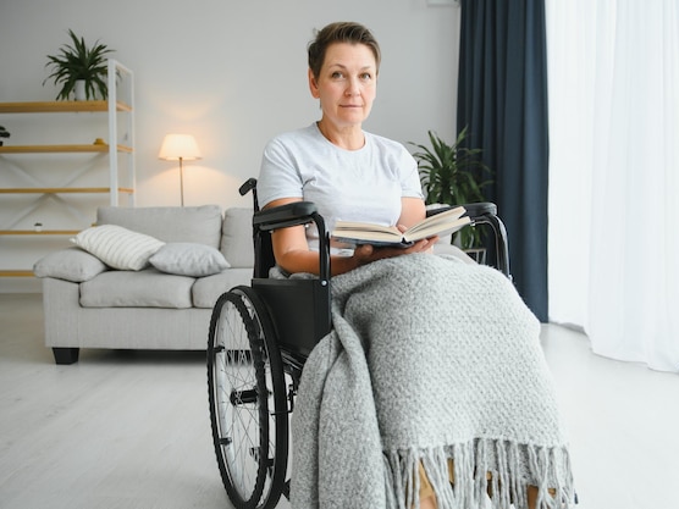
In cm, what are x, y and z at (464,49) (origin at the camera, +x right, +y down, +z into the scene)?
(94, -154, 490)

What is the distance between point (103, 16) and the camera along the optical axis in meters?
5.38

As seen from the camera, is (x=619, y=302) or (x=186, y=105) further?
(x=186, y=105)

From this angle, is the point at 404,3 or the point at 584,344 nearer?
the point at 584,344

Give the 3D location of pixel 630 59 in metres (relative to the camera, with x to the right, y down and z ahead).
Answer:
(1.27, -0.85, 2.86)

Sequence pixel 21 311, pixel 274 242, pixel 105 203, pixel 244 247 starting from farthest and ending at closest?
pixel 105 203 > pixel 21 311 > pixel 244 247 > pixel 274 242

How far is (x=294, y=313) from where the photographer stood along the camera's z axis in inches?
46.5

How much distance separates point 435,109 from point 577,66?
1.65 m

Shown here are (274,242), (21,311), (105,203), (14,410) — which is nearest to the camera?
(274,242)

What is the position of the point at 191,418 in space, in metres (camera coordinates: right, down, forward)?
(-0.51, 0.56, 2.21)

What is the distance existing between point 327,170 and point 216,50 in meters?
4.29

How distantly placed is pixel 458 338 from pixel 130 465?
1.20m

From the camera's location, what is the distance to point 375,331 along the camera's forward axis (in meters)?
0.99

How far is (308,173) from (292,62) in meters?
4.15

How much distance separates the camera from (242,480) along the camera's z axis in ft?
4.95

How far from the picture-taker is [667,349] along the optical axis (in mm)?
2714

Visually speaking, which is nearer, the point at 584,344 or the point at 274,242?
the point at 274,242

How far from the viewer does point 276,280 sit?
1.26m

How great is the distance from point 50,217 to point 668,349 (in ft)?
15.8

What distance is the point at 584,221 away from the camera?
11.8 ft

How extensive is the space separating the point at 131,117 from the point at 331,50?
14.2 ft

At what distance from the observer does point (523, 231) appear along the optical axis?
157 inches

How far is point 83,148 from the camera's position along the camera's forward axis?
16.6 feet
